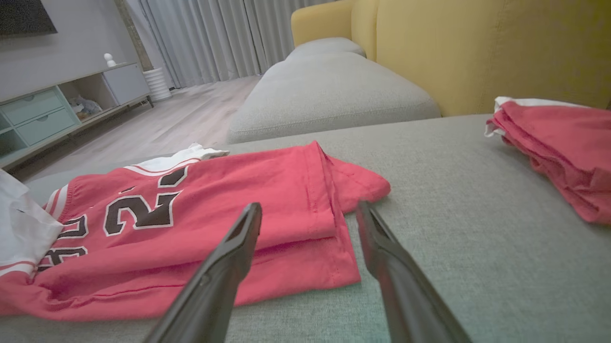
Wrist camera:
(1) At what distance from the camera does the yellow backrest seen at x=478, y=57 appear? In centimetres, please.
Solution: It's roughly 44.9 cm from the lens.
